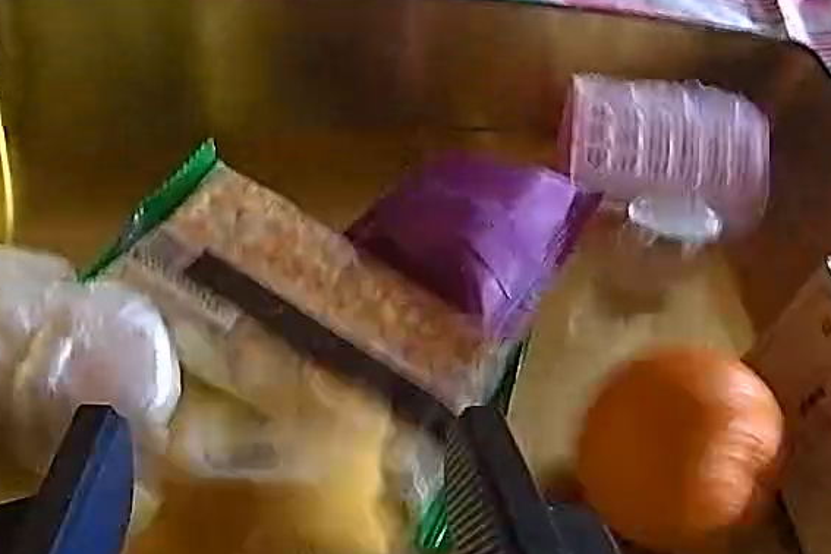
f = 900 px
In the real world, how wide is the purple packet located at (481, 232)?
46 mm
